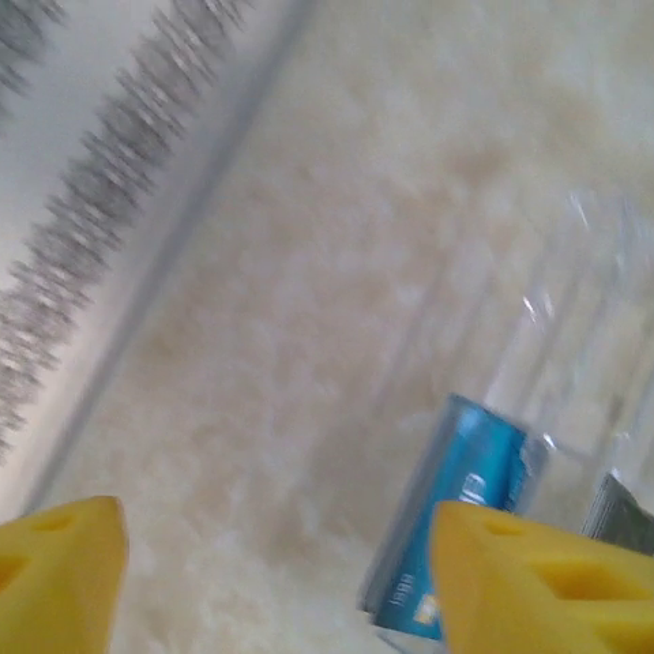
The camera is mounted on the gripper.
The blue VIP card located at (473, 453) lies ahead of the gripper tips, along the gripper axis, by 3.7in.
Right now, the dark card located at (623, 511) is 7.1in from the gripper tips.
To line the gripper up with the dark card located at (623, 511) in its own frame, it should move 5.3in to the right and 3.2in down.
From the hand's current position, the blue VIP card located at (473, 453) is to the right.
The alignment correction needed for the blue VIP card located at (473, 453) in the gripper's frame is 2.9in to the right and 2.3in down.
